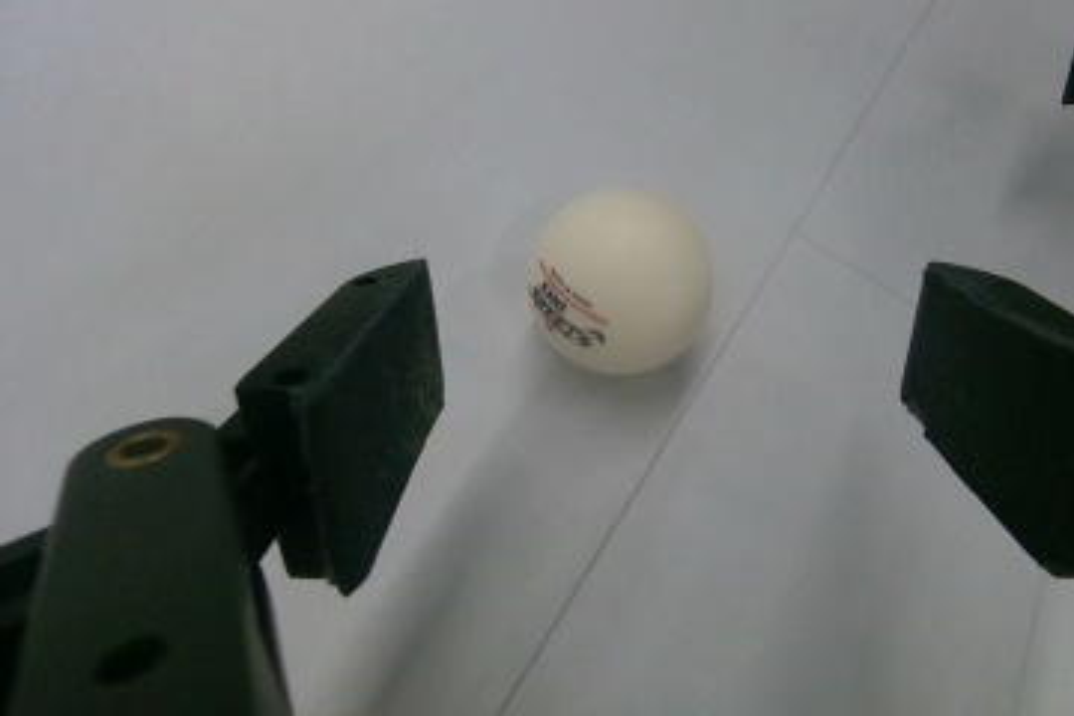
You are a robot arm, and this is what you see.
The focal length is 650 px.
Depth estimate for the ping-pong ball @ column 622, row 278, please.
From where the picture was taken, the ping-pong ball @ column 622, row 278 is about 4.9 inches away.
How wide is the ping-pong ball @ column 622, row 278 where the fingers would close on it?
To grasp the ping-pong ball @ column 622, row 278, the gripper must open about 1.5 inches.
